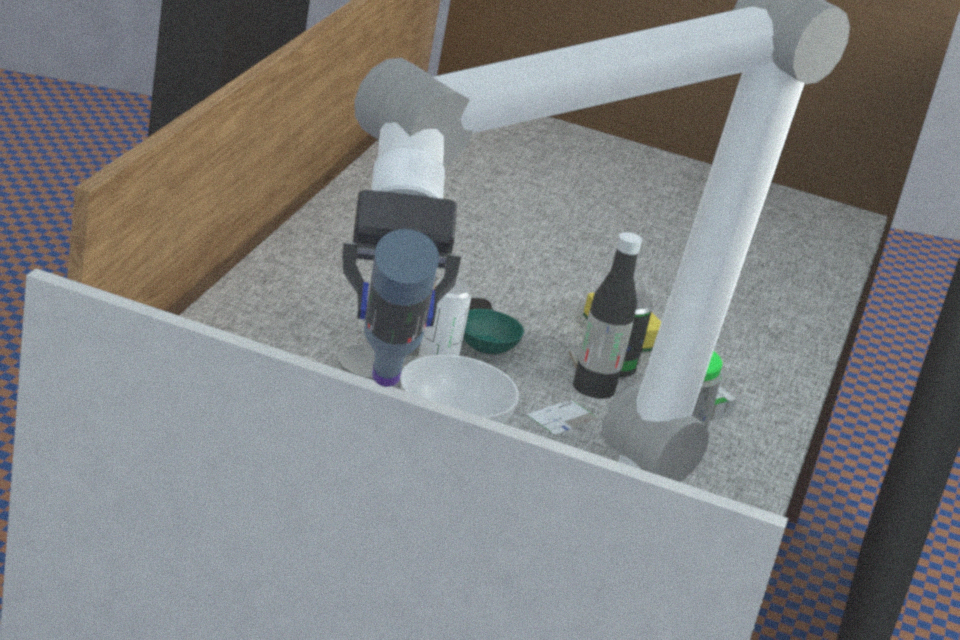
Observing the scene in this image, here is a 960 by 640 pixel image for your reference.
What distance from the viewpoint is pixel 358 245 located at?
186.3 centimetres

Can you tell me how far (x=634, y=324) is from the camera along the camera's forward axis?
2.530 meters

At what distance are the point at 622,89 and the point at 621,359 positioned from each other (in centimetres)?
60.5

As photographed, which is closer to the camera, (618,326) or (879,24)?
(618,326)

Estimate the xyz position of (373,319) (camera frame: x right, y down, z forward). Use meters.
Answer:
(-0.103, 0.000, 1.798)

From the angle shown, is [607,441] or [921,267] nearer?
[607,441]

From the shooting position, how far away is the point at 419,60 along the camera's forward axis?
3.377m

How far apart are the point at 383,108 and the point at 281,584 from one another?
0.568 metres

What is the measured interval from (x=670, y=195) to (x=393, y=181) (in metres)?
1.364

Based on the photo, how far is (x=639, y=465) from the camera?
2219 mm

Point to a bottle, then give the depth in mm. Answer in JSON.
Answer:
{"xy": [399, 300], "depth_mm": 1745}

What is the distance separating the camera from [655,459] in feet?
7.163

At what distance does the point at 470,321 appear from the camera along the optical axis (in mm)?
2601

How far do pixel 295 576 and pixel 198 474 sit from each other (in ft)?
0.524

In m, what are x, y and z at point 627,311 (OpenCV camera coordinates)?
(0.195, -0.011, 2.456)

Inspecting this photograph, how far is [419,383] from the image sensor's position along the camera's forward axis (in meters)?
2.407

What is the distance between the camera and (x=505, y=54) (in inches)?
132.62
